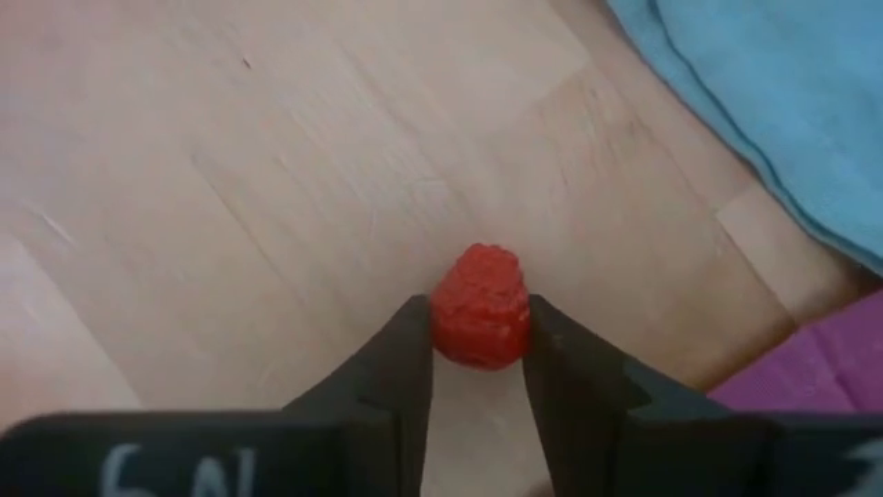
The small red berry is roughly 2 centimeters across.
